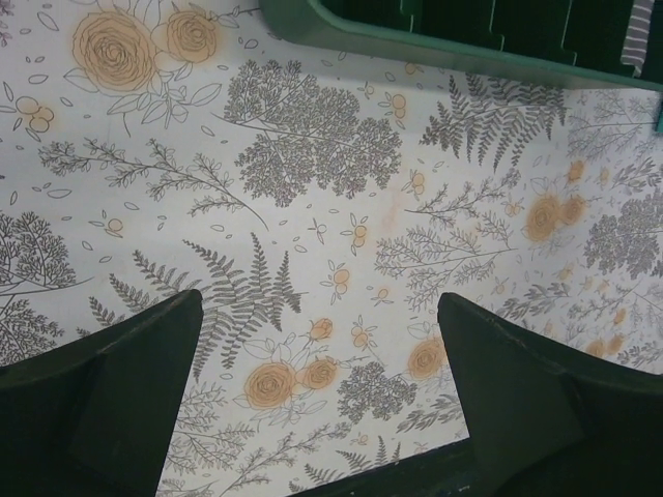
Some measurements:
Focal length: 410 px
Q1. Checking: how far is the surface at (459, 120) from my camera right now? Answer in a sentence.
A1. Measured from the camera, the surface at (459, 120) is 0.312 metres away.

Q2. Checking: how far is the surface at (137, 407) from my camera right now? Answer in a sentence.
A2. Measured from the camera, the surface at (137, 407) is 0.100 metres away.

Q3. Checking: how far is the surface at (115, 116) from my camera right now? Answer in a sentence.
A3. Measured from the camera, the surface at (115, 116) is 0.219 metres away.

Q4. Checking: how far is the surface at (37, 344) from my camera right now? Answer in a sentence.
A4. Measured from the camera, the surface at (37, 344) is 0.234 metres away.

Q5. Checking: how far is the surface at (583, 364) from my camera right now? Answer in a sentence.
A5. Measured from the camera, the surface at (583, 364) is 0.082 metres away.

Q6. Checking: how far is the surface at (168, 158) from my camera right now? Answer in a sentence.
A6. Measured from the camera, the surface at (168, 158) is 0.236 metres away.

